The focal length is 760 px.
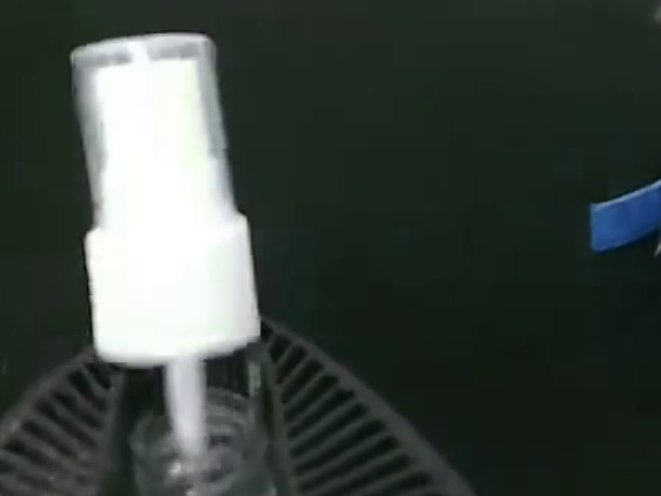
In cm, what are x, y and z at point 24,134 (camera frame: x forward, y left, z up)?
(26.4, 11.1, 4.1)

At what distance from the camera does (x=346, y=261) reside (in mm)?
252

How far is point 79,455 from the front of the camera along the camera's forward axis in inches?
3.75

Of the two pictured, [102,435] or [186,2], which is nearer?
[102,435]

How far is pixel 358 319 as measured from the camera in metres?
0.238

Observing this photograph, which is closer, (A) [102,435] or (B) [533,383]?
(A) [102,435]

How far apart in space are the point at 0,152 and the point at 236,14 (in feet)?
0.399

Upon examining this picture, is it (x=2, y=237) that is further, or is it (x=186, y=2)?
(x=186, y=2)

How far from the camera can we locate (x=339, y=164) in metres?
0.278

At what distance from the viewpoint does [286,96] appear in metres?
0.297

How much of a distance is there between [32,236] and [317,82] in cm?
13.0

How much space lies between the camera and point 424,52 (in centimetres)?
32.7

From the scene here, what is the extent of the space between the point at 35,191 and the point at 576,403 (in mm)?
185

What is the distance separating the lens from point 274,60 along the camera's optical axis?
0.309 metres

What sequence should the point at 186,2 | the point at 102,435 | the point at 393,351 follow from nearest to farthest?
the point at 102,435
the point at 393,351
the point at 186,2

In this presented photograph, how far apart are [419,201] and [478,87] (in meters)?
0.073

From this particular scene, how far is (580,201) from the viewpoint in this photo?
0.290m

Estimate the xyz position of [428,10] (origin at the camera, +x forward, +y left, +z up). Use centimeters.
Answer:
(34.5, -4.4, 10.7)

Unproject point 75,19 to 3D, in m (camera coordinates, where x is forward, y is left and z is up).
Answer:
(0.307, 0.107, 0.096)

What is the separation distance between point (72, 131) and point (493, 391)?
0.170 m

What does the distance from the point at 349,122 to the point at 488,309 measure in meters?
0.090

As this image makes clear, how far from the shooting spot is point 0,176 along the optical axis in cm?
25.1

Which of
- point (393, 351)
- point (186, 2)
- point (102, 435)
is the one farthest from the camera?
point (186, 2)
